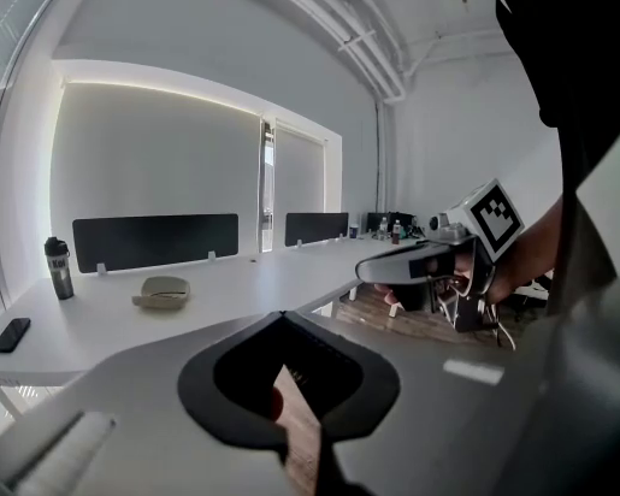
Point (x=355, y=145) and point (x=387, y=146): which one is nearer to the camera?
Looking at point (x=355, y=145) and point (x=387, y=146), what sits nearer the lens is point (x=355, y=145).

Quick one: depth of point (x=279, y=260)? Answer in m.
Point (x=279, y=260) appears at a camera distance of 1.02 m.

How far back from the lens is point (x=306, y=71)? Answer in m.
Measured from the camera, point (x=306, y=71) is 1.22 m away.

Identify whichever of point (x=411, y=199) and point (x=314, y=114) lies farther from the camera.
Depth comparison of point (x=411, y=199) and point (x=314, y=114): the farther is point (x=411, y=199).

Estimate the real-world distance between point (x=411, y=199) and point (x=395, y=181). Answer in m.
The distance from point (x=411, y=199) to point (x=395, y=181) is 0.40 m.

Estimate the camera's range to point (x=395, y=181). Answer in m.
Point (x=395, y=181) appears at a camera distance of 2.83 m.

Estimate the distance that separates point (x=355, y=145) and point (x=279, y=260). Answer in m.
From point (x=355, y=145) to point (x=279, y=260) it is 1.77 m.

